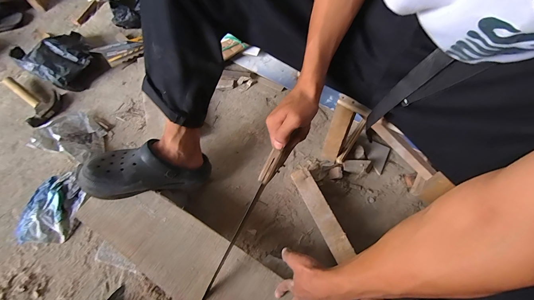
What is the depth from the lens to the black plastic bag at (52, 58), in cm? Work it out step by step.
Opposite edges: (13, 59), (106, 60)
Physical size across the view ≈ 30.8 cm
Size in pixels = √((106 - 13)² + (60 - 59)²) = 93 px
Focal length ≈ 250 px
Distance = focal length · physical size / size in pixels = 250 · 30.8 / 93 = 82.8 cm
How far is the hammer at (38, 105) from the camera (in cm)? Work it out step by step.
Opposite edges: (7, 76), (38, 127)
Physical size across the view ≈ 18.4 cm
Size in pixels = √((38 - 7)² + (127 - 76)²) = 60 px
Distance = focal length · physical size / size in pixels = 250 · 18.4 / 60 = 76.7 cm
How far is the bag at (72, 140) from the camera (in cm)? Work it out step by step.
Opposite edges: (36, 129), (104, 151)
Physical size across the view ≈ 21.1 cm
Size in pixels = √((104 - 36)² + (151 - 129)²) = 71 px
Distance = focal length · physical size / size in pixels = 250 · 21.1 / 71 = 74.3 cm
